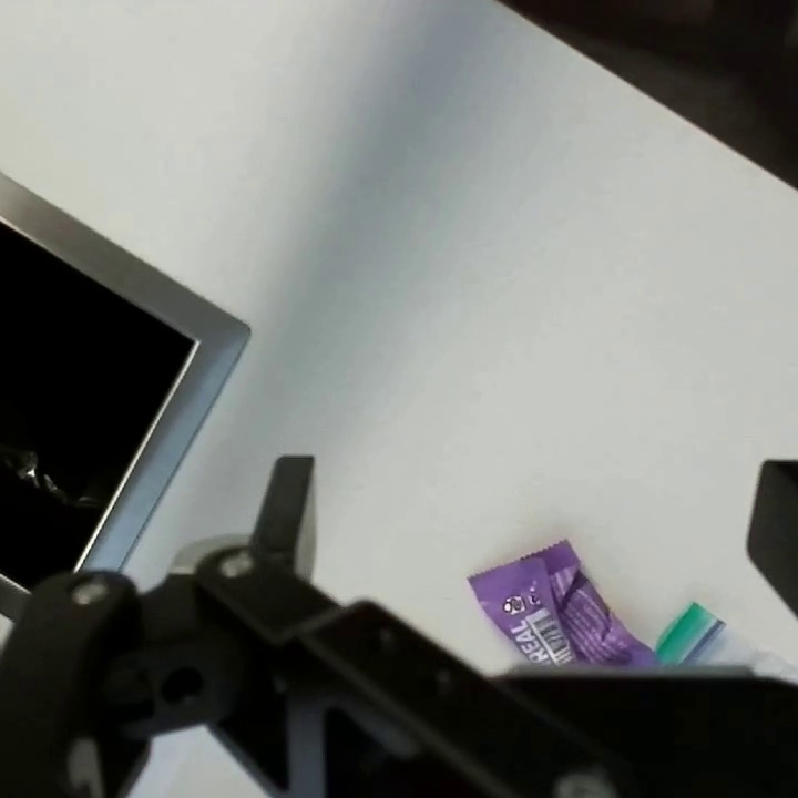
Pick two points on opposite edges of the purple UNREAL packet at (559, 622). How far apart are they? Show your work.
True size ≈ 4.0 cm
Edges: (522, 652), (597, 593)
Size in the image = √((597 − 522)² + (652 − 593)²) = 95 px
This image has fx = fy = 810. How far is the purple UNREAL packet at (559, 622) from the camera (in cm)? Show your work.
Depth = focal length × true size ÷ size in the image = 810 × 4.0 ÷ 95 = 34.1 cm
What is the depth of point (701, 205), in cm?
29.6
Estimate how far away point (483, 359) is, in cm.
32.3
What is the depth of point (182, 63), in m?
0.312
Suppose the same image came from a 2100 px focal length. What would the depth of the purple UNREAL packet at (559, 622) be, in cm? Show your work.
Depth = focal length × true size ÷ size in the image = 2100 × 4.0 ÷ 95 = 88.4 cm
